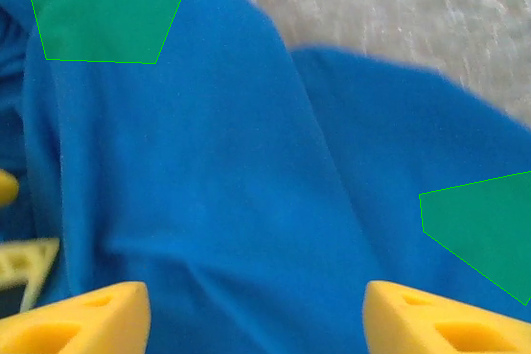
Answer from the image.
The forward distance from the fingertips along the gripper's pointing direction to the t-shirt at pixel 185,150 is 11 cm.
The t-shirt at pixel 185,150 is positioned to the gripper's left.
